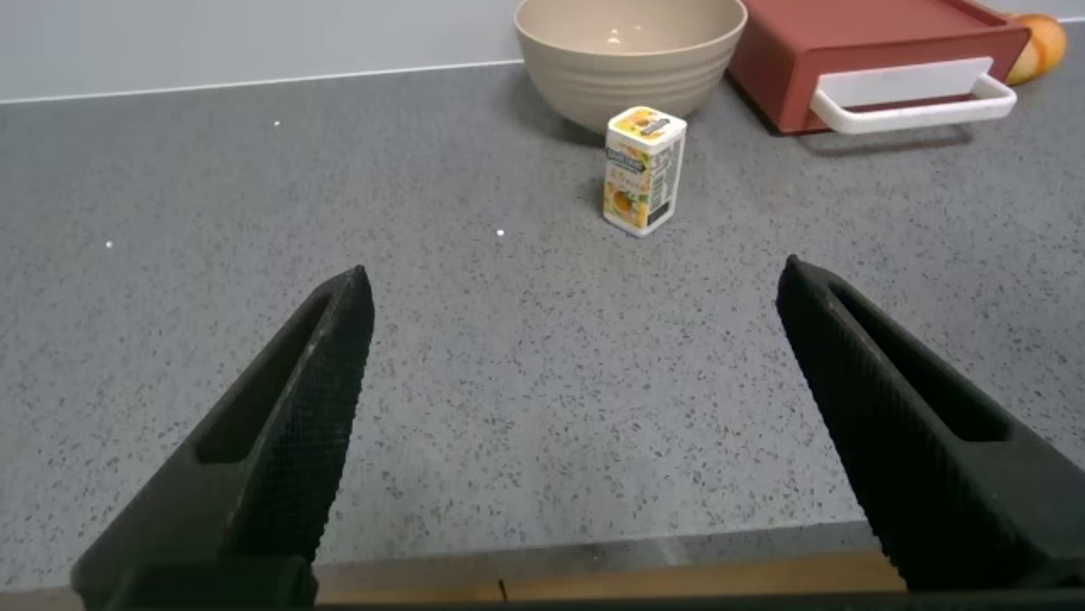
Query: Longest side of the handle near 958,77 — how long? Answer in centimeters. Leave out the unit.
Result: 15.6
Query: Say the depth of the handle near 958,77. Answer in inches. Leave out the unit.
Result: 18.3
